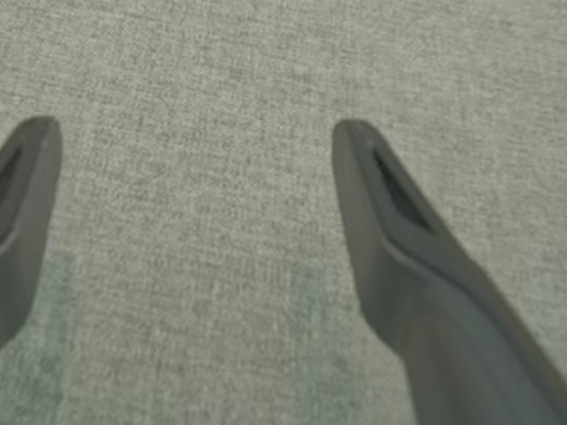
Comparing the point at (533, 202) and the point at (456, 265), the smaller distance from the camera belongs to the point at (456, 265).
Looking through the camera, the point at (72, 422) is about five inches away.
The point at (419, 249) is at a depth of three inches.
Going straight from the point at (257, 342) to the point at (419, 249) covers two inches.
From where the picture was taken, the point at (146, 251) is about five inches away.
